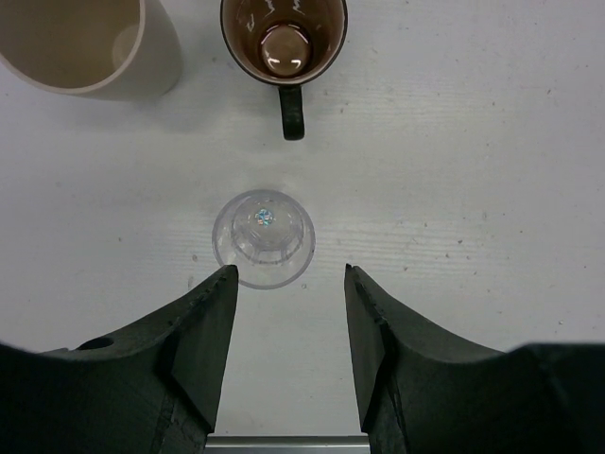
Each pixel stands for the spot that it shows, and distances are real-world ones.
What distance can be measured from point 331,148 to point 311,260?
9.2 centimetres

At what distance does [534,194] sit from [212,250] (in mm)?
268

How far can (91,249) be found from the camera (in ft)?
0.972

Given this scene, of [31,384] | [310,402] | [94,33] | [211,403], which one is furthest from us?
[310,402]

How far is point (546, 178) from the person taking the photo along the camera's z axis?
297mm

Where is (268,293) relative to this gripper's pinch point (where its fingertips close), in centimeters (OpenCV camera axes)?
(-2.5, 2.9, 16.2)

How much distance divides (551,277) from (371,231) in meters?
0.164

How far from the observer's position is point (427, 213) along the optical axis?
11.81 inches

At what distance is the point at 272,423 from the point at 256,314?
10.8cm

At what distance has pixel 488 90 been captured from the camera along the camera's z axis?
0.281 metres

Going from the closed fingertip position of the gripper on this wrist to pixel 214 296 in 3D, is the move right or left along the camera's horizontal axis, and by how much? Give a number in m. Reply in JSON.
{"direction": "left", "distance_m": 0.020}

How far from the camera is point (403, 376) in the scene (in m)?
0.065

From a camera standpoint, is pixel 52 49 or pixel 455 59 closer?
pixel 52 49

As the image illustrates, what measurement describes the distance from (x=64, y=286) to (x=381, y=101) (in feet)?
0.970

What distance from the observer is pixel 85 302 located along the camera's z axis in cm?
30.5

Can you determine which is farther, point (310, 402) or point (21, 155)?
point (310, 402)

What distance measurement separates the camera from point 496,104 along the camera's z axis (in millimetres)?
284

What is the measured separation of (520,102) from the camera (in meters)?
0.284

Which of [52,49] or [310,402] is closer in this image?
[52,49]

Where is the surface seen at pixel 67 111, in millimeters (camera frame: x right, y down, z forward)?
(-181, -89, 274)

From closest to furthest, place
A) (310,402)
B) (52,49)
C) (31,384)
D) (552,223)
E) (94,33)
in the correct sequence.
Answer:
(31,384) → (52,49) → (94,33) → (552,223) → (310,402)

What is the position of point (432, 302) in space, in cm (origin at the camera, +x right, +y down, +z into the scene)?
(10.7, 6.2, 31.6)

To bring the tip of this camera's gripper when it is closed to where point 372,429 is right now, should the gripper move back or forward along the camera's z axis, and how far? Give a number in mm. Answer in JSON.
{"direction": "back", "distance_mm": 55}

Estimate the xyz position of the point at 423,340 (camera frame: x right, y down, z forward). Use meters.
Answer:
(0.024, 0.023, 0.077)

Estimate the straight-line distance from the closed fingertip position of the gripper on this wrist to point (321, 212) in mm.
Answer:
155

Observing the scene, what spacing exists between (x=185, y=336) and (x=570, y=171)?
32.9 cm

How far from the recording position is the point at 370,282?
0.126 m
